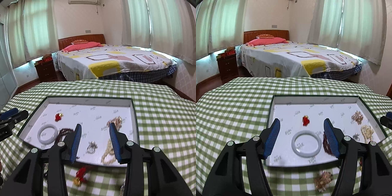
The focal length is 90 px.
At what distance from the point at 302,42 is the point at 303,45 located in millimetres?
733

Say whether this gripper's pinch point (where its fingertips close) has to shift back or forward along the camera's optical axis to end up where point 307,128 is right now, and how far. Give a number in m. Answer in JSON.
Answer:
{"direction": "forward", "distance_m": 0.105}

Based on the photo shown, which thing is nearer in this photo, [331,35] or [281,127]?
[281,127]

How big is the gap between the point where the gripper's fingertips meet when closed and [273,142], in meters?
0.06

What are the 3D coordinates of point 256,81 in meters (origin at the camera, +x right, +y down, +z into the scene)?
(-0.184, -0.079, 0.424)

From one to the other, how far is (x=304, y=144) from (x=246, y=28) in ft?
8.53

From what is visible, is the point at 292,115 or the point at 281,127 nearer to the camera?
the point at 281,127

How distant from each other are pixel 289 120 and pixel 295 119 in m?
0.02

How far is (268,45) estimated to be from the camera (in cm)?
139.8

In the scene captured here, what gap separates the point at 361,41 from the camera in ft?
3.39

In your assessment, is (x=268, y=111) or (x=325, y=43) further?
(x=325, y=43)

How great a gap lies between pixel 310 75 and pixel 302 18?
233.0cm

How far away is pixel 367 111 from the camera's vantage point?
10.07 inches

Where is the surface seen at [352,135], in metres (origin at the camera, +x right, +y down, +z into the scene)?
(0.164, 0.107, 0.209)

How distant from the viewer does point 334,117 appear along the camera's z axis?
266 mm

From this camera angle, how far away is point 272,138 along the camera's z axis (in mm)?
86

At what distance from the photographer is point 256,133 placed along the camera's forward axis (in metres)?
0.22

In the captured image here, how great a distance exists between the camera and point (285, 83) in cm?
43.0

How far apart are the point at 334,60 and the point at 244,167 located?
102.1 centimetres

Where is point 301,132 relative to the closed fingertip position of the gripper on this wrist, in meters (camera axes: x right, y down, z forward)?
(0.007, 0.050, 0.088)

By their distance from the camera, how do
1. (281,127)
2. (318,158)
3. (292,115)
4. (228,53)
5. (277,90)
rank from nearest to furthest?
(318,158)
(281,127)
(292,115)
(277,90)
(228,53)

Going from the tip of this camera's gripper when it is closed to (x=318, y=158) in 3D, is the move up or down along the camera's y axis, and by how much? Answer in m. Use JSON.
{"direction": "down", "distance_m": 0.099}

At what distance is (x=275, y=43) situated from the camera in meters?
1.77

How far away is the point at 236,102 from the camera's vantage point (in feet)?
1.00

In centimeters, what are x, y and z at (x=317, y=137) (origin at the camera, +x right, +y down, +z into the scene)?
(5.4, 9.5, 20.6)

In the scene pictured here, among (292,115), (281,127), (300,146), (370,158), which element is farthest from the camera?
(292,115)

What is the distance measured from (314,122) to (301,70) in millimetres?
341
